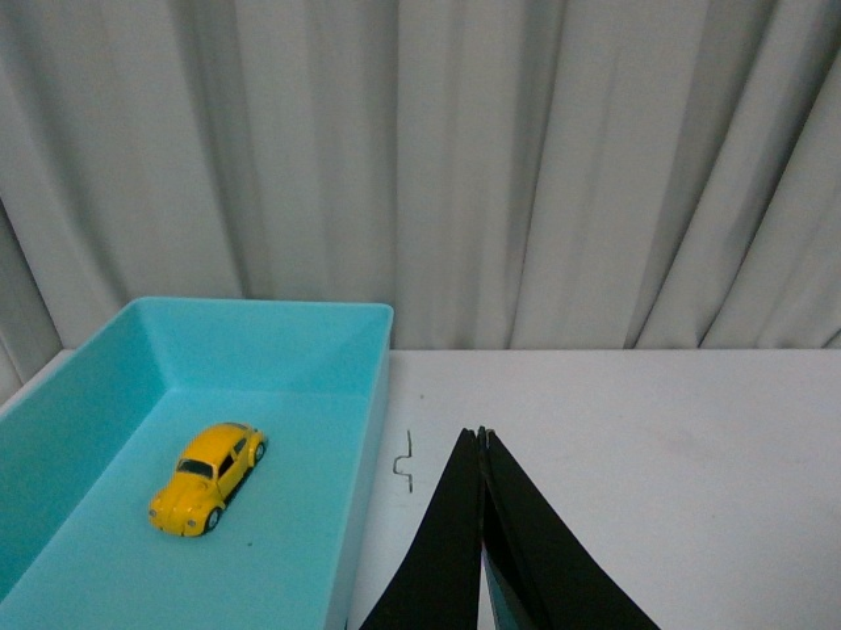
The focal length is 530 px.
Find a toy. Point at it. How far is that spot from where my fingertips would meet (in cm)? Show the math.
Where the fingertips would meet: pixel (466, 433), depth ≈ 10.2 cm
Toy: pixel (224, 453), depth ≈ 39.5 cm
Forward = object depth - fingertip depth = 39.5 - 10.2 = 29.3 cm
Right of the fingertips ≈ -15.7 cm
Down from the fingertips ≈ 7.8 cm
Distance = √(forward² + right² + down²) = √(29.3² + (-15.7)² + 7.8²) = 34.1 cm
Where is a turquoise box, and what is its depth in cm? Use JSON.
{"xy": [176, 366], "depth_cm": 51.3}
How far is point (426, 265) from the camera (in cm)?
52.5
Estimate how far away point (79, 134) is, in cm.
46.0
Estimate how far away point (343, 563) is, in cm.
27.8
